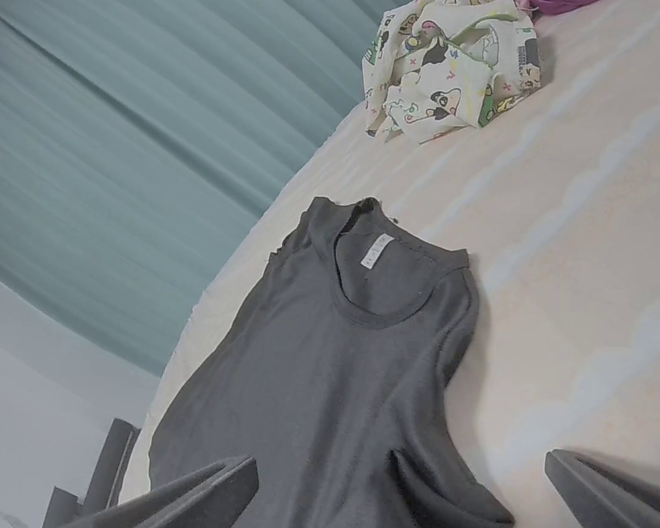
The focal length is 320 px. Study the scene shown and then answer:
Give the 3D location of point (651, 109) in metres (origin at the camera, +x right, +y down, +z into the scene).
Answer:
(0.164, -0.091, 0.107)

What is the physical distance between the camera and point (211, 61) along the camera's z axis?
1.370 meters

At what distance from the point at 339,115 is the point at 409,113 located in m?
1.302

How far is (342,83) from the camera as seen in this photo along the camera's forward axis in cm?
144.4

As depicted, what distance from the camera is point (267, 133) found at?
1.557 m

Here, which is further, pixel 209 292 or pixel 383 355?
pixel 209 292

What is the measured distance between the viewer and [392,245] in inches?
9.41

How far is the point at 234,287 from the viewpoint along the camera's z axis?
0.802 meters

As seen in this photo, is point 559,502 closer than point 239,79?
Yes

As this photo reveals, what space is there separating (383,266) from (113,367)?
9.116ft

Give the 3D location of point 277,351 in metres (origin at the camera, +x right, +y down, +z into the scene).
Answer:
(-0.053, 0.085, 0.308)

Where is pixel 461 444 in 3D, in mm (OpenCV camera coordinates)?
(49, 70, 104)

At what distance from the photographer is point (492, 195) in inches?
7.15

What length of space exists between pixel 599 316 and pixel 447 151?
0.222 meters

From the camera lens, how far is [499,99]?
0.750ft

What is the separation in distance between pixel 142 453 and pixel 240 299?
581 mm

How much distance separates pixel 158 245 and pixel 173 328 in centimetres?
66.3

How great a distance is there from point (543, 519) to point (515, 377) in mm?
53

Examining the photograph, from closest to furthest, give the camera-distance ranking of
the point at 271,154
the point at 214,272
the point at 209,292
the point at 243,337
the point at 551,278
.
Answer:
the point at 551,278 < the point at 243,337 < the point at 209,292 < the point at 271,154 < the point at 214,272

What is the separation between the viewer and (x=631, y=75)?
5.14 inches

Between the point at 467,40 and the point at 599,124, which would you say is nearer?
the point at 599,124

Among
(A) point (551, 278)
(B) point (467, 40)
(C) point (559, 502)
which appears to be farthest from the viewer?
(B) point (467, 40)

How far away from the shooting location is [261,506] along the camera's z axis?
0.591 feet
